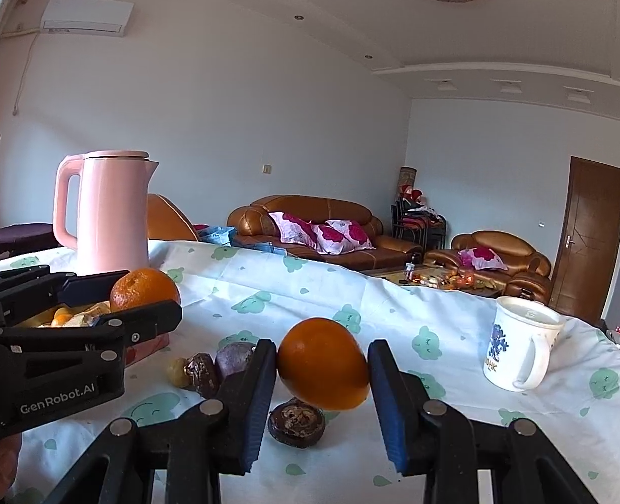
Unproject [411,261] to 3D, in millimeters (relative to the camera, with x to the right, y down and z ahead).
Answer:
(1165, 101, 3418)

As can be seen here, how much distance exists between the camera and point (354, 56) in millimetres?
3476

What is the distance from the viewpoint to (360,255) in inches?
115.08

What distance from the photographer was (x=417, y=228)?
393.3cm

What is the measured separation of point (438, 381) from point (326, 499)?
20.7 centimetres

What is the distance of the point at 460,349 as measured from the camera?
384 millimetres

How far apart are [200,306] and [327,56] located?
374.7cm

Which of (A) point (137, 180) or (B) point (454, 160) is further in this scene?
(B) point (454, 160)

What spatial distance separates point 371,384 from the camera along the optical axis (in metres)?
0.106

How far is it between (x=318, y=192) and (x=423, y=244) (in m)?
1.552

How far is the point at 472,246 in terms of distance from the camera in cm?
351.0

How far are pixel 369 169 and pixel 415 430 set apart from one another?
432.0cm

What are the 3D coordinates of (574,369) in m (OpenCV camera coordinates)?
(0.349, 0.150, 0.274)

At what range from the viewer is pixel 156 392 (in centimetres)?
23.3

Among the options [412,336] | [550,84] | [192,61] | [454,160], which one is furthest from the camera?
[454,160]

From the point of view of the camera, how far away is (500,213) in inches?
142.81

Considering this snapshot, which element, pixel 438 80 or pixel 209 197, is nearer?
pixel 209 197

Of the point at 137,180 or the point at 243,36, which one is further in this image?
the point at 243,36

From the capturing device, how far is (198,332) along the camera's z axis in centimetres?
35.9

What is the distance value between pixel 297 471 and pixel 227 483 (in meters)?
0.050

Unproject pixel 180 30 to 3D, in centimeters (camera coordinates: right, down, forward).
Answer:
(-117.8, -200.5, 207.4)

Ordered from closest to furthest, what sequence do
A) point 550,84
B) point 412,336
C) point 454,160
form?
1. point 412,336
2. point 550,84
3. point 454,160

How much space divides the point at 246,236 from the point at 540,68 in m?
3.703
